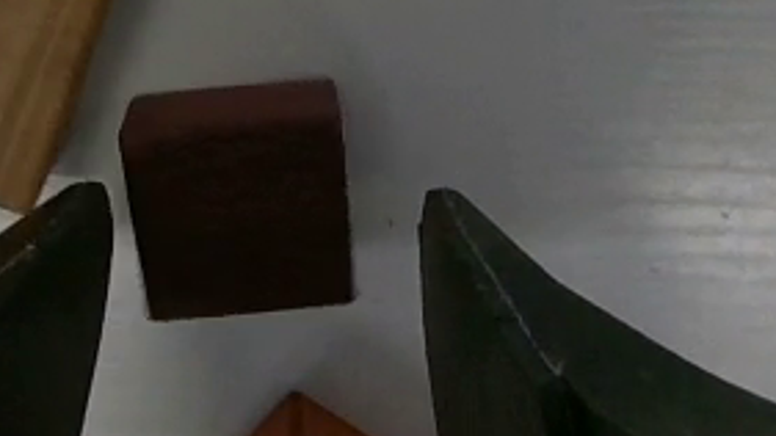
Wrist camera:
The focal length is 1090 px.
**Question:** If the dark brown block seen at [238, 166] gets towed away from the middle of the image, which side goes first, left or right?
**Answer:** left

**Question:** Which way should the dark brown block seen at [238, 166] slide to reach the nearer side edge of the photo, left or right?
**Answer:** left

